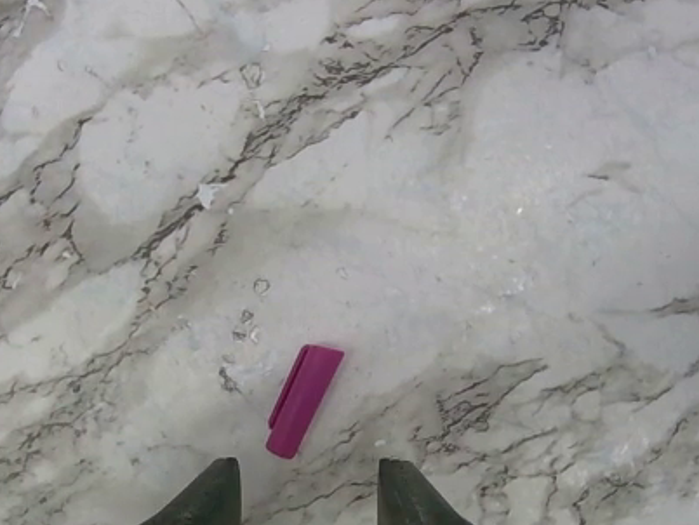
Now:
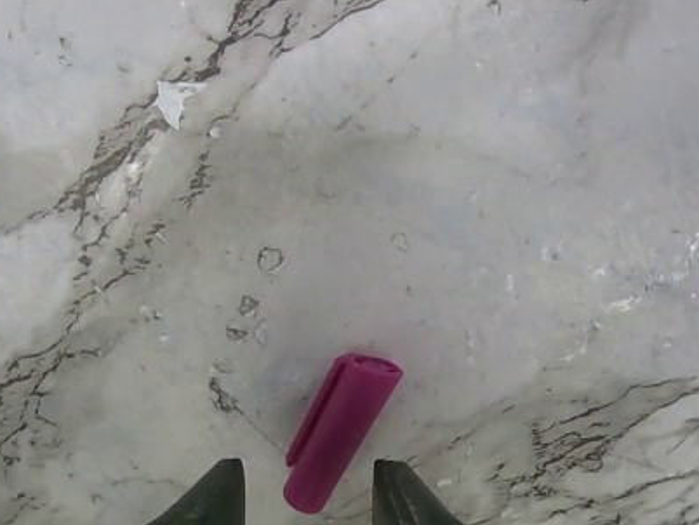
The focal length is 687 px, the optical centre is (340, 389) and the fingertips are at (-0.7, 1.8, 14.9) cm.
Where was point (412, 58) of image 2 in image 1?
[344, 167]
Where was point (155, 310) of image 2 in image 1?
[187, 321]
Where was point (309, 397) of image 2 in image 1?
[284, 378]
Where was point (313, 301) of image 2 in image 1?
[288, 312]
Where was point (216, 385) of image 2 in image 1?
[224, 372]
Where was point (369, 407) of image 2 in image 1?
[324, 385]
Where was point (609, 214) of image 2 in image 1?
[469, 252]
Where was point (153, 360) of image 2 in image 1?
[184, 356]
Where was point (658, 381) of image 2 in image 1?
[517, 361]
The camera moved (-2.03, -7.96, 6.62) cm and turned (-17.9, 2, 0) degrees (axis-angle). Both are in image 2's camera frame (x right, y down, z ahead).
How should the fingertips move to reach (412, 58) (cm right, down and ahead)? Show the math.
Match in image 1: (344, 167)
Lens distortion: small
Without the rotation = (344, 167) rotated by (17.9, -2, 0) degrees = (318, -107)
Disparity in y = -107 - 58 = -165 px
Pixels from centre = -107 - 389 = -496 px
Depth = (focal length * move down - pixels from centre * move ahead) / disparity = (687 * (-7.96) - (-496) * 6.62) / (-165) = (-5468.52 - (-3283.52)) / (-165) = -2185 / (-165) = 13.2 cm
Right of the camera = (x - centre x) * depth / focal length = (412 - 340) * 13.2 / 687 = 1.4 cm
Down from the camera = (y - centre y) * depth / focal length = (58 - 389) * 13.2 / 687 = -6.4 cm
From the fingertips = (right, down, depth) - fingertips = (1.4, -6.4, 13.2) - (-0.7, 1.8, 14.9) = (2.1, -8.2, -1.7) cm
Between the fingers? no
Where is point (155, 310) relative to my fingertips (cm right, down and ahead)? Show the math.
Match in image 1: (187, 321)
Lens distortion: small
Without the rotation = (187, 321) rotated by (17.9, -2, 0) degrees = (147, 88)
Disparity in y = 88 - 310 = -222 px
Pixels from centre = 88 - 389 = -301 px
Depth = (focal length * move down - pixels from centre * move ahead) / disparity = (687 * (-7.96) - (-301) * 6.62) / (-222) = (-5468.52 - (-1992.62)) / (-222) = -3475.9 / (-222) = 15.7 cm
Right of the camera = (x - centre x) * depth / focal length = (155 - 340) * 15.7 / 687 = -4.2 cm
Down from the camera = (y - centre y) * depth / focal length = (310 - 389) * 15.7 / 687 = -1.8 cm
From the fingertips = (right, down, depth) - fingertips = (-4.2, -1.8, 15.7) - (-0.7, 1.8, 14.9) = (-3.5, -3.6, 0.8) cm
Between the fingers? no
